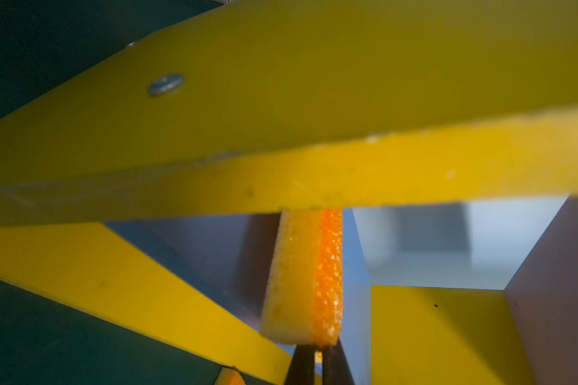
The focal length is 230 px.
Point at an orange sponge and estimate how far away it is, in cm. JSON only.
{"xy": [302, 311], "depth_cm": 7.6}
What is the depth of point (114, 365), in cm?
16.9
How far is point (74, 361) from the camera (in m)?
0.148
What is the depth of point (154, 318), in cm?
19.0
